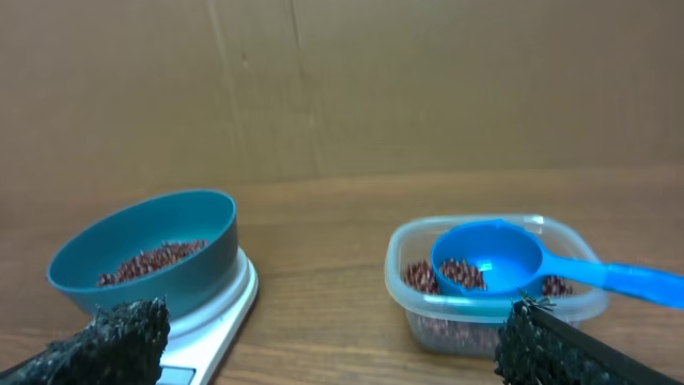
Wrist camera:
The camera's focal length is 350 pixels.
Prompt: What left-right shift would put the TCP in line with the scale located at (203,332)?
Response: 0.12 meters left.

Prompt: Camera distance of the bowl located at (186,215)?
Response: 0.41 meters.

Prompt: I need the approach-axis distance from the fingertips to the small blue plastic scoop.
Response: 0.20 meters.

Prompt: what sideways move puts the gripper in line with the bowl located at (186,215)?
Response: 0.18 meters left.

Prompt: Which side would I find the small blue plastic scoop on relative to my fingers, left or right?
Response: Right.

Prompt: Determine if the end effector, advanced 0.1 meters along its pointing direction, would still be short of the scale. Write 1 for yes and 0 for no.
Response: 1

